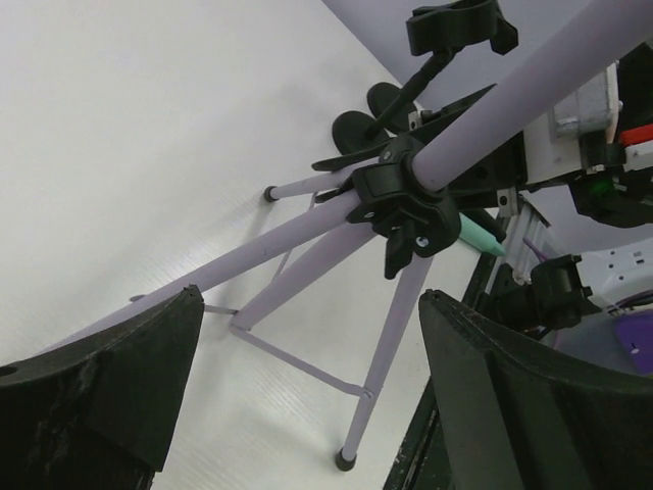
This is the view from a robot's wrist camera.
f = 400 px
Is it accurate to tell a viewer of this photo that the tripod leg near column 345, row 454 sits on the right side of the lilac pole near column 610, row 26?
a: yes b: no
b
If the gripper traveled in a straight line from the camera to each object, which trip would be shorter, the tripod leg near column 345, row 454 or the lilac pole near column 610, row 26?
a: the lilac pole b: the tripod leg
a
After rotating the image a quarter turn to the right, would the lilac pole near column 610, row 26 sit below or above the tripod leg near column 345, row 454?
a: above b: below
b
